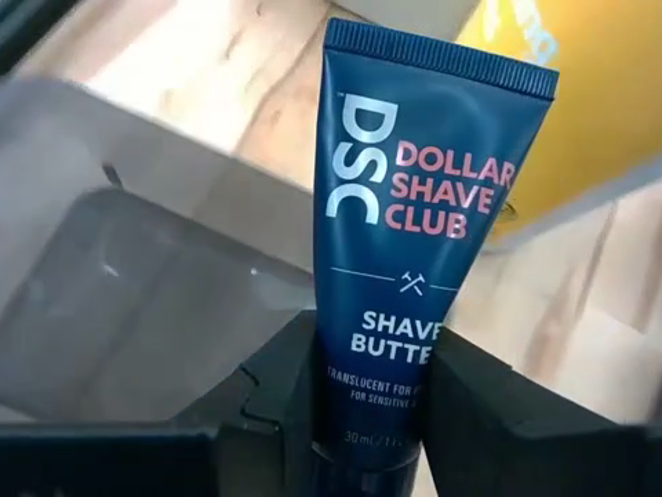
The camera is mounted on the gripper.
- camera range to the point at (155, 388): 22.1 centimetres.
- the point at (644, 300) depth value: 28.3 centimetres.
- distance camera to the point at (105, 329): 22.4 centimetres.
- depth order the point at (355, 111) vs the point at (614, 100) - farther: The point at (614, 100).
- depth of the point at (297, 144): 27.0 centimetres.
